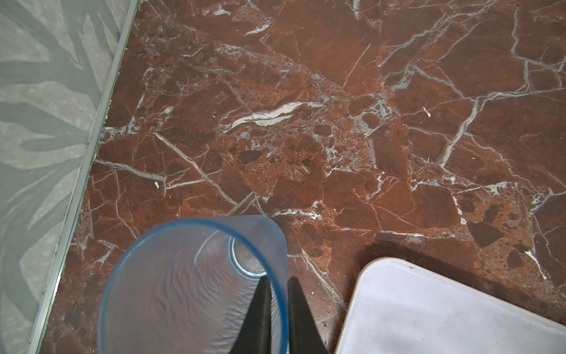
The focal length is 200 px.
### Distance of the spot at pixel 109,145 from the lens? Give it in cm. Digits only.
26.1

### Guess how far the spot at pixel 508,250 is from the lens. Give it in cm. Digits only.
19.3

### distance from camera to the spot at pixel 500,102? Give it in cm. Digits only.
21.0

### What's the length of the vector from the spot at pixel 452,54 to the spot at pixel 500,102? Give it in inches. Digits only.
2.7

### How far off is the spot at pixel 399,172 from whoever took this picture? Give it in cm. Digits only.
21.4

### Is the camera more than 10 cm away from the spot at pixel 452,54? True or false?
True

